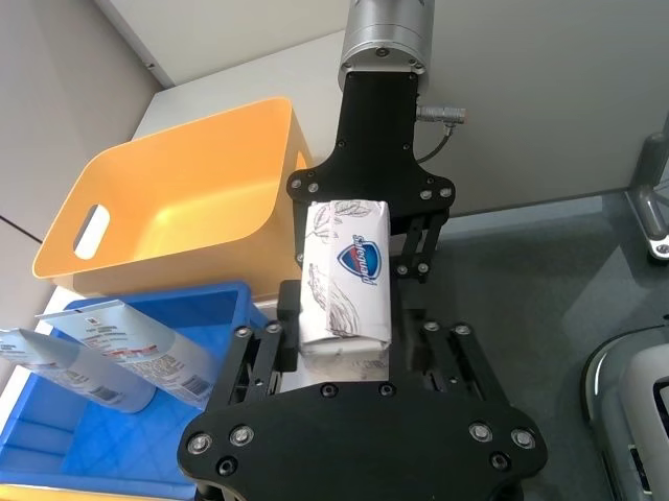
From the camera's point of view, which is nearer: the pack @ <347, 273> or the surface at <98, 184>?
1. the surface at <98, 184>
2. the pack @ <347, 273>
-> 2
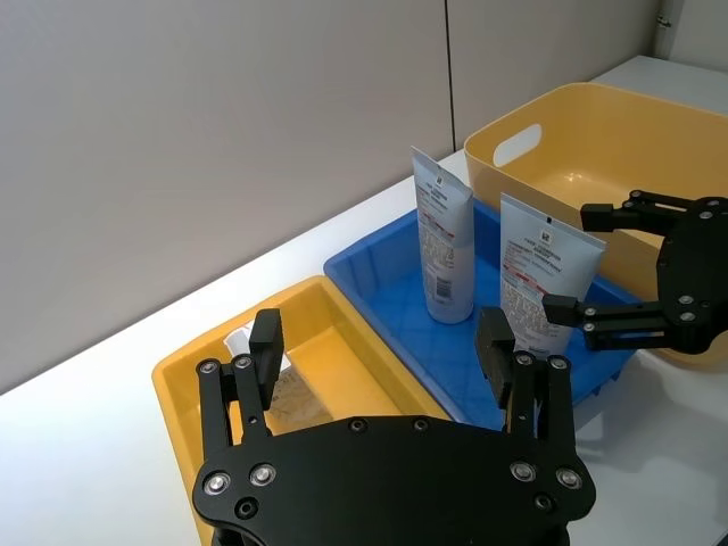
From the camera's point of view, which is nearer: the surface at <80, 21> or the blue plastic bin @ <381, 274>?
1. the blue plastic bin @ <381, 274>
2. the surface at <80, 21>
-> 2
